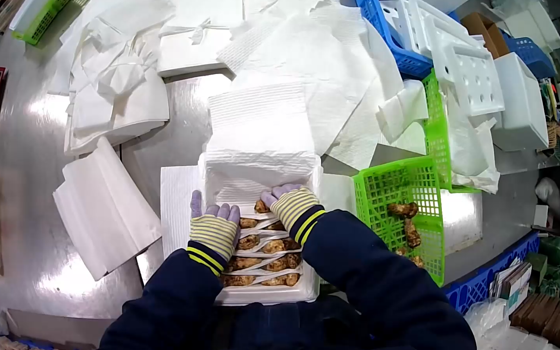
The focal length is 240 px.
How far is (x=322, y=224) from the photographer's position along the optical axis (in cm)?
37.0

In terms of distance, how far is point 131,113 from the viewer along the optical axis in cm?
44.9

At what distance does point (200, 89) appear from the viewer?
0.517m

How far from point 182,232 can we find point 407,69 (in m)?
0.739

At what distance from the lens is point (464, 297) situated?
1.245 metres

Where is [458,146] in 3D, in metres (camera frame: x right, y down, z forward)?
(0.430, -0.087, 0.464)

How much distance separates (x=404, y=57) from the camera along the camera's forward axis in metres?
0.540

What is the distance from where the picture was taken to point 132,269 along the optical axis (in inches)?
18.48

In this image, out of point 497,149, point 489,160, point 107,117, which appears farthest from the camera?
point 497,149

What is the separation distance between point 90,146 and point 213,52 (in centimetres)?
38.1

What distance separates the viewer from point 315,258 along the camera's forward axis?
0.356 m

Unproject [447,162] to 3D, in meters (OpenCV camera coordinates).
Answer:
(0.424, -0.046, 0.508)

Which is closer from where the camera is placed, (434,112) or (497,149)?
(434,112)

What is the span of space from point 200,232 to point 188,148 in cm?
20.9

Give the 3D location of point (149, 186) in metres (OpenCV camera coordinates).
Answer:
(-0.298, 0.018, 0.490)

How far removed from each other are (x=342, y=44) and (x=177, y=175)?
20.71 inches

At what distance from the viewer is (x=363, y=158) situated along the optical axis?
0.570 m

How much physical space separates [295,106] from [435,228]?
451 millimetres

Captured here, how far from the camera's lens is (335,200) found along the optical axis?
1.800 ft

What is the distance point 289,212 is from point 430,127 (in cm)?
47.5

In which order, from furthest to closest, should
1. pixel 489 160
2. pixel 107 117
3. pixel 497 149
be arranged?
pixel 497 149
pixel 489 160
pixel 107 117

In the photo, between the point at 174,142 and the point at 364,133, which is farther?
the point at 364,133
